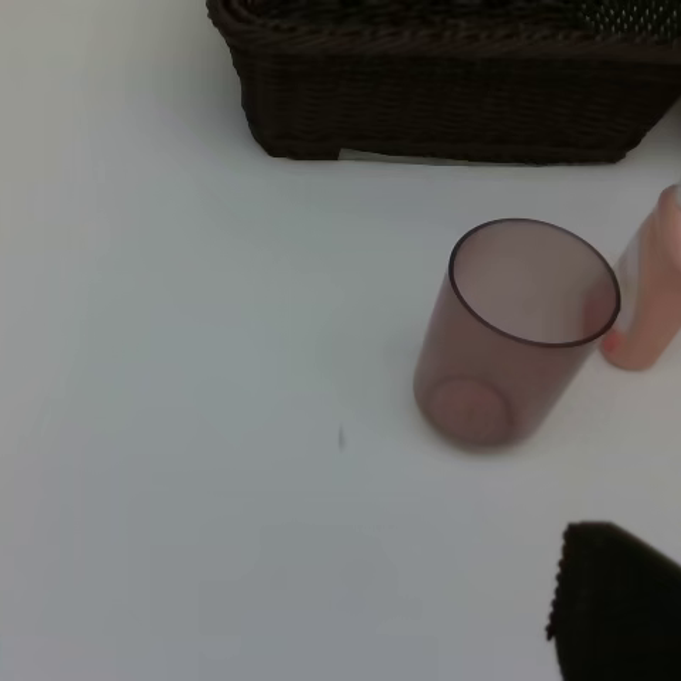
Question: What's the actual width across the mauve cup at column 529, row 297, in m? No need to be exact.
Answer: 0.07m

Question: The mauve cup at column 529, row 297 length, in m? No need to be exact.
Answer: 0.11m

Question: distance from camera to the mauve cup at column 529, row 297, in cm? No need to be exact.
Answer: 41cm

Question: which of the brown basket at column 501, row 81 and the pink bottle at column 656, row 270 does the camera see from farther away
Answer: the brown basket

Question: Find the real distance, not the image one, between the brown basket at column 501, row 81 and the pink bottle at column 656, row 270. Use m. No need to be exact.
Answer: 0.14m

